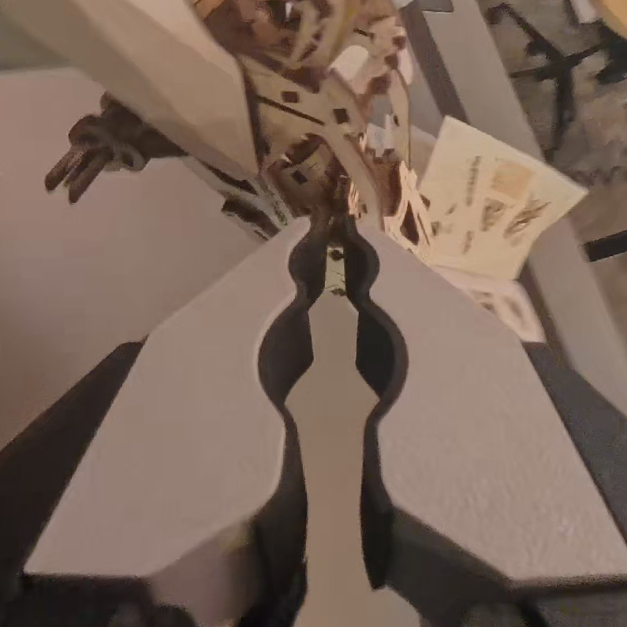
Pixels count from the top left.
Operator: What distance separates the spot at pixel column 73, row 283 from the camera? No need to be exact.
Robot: 23 centimeters
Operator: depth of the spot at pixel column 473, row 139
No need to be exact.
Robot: 37 centimeters
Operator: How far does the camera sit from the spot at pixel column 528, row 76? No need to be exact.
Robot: 269 centimeters
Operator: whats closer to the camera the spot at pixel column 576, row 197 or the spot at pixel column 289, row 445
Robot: the spot at pixel column 289, row 445
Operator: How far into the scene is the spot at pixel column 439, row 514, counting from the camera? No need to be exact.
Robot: 7 centimeters
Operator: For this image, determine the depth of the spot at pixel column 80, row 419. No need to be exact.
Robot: 8 centimeters
